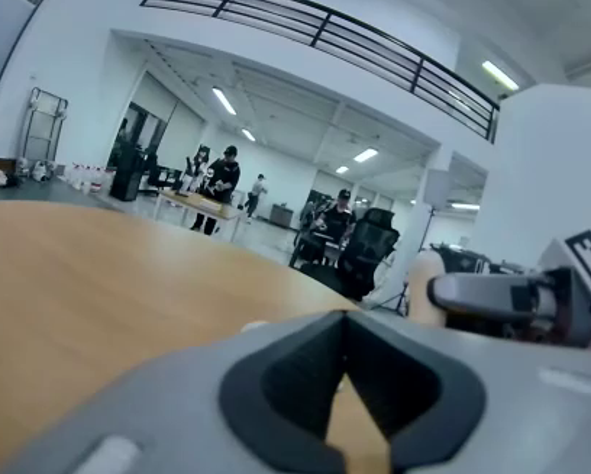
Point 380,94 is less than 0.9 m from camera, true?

no

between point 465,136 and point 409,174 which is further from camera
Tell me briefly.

Farther: point 409,174

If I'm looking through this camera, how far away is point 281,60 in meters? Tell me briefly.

Approximately 1.92 m.

